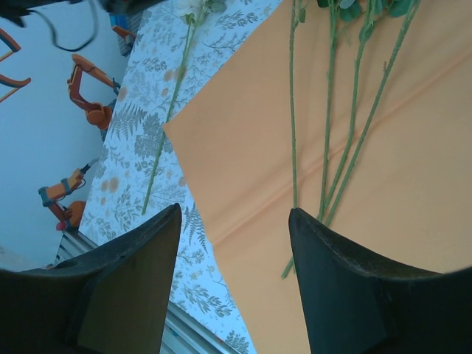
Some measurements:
Q: How far should the end effector advance along its axis to be level with the stem @ (379, 94)?
A) 4.1 cm
B) 22.7 cm
C) 7.2 cm
D) 12.8 cm
A: B
Q: how much left or right till im lined up with the orange paper @ (405, 206)
A) left 19.4 cm
B) right 19.4 cm
A: B
Q: how much do we shift the wrist sideways to center the fingers on the stem @ (379, 94)
A) right 17.6 cm
B) left 17.6 cm
A: A
